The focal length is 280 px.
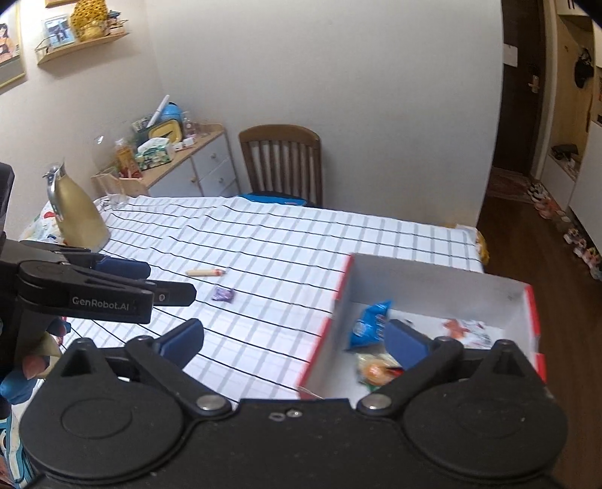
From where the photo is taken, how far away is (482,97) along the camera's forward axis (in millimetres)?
829

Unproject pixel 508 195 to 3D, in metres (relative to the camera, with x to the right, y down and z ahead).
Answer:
(1.928, -0.557, 1.957)

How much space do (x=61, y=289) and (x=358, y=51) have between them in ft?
3.998

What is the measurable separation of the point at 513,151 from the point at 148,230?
3.143 m

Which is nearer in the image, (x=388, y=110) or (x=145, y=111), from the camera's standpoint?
(x=388, y=110)

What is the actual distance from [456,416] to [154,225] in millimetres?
825

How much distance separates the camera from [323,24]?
33.33 inches

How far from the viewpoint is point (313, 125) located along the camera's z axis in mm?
1184

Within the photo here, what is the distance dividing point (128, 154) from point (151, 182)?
162 millimetres

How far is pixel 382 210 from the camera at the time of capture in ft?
4.498

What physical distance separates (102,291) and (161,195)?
38.94 inches

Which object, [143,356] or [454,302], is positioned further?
[454,302]

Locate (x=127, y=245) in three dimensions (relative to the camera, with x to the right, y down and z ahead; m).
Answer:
(-0.467, -0.030, 0.682)

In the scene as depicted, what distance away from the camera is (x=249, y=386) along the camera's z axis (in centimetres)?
37.1

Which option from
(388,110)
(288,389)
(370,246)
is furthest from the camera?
(388,110)

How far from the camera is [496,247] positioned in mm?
1539

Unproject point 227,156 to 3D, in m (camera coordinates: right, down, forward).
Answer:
(-0.359, -0.525, 1.381)

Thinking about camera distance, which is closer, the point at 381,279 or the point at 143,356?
the point at 143,356

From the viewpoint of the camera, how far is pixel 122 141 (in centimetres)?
86.1

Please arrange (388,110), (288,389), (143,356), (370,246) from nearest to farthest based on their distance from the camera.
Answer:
(143,356)
(288,389)
(370,246)
(388,110)

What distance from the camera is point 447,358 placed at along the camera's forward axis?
0.073 m

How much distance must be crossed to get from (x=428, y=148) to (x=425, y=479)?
1297mm

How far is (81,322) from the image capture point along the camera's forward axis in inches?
19.20
